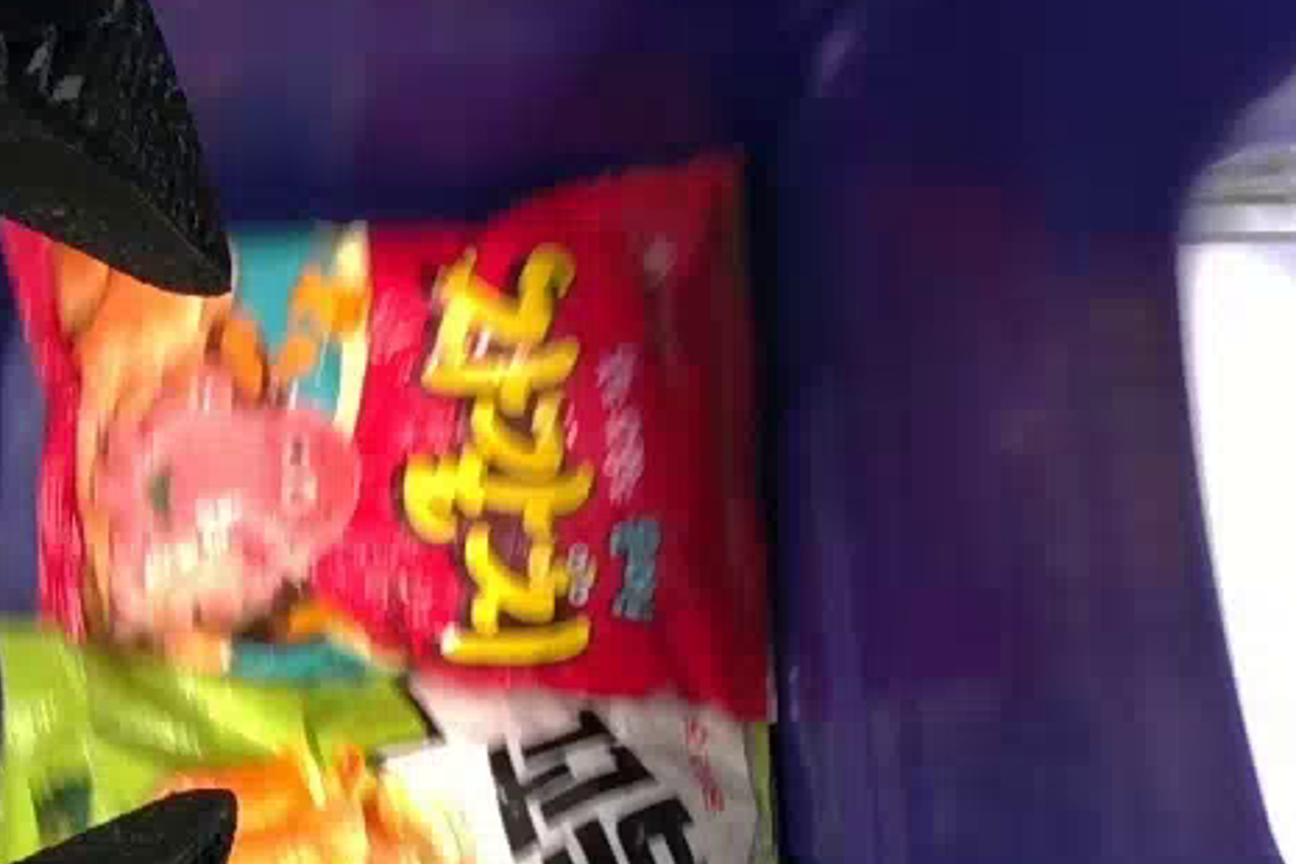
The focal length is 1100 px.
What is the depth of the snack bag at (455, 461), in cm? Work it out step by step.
Physical size ≈ 23.2 cm
Edge pixels: (42, 497), (750, 437)
Apparent size = sqrt((750 - 42)^2 + (497 - 437)^2) = 711 px
Distance from the camera = focal length * physical size / apparent size = 1100 * 23.2 / 711 = 35.9 cm
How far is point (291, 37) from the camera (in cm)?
28.9
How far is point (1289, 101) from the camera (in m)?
0.143
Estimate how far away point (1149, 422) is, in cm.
17.6
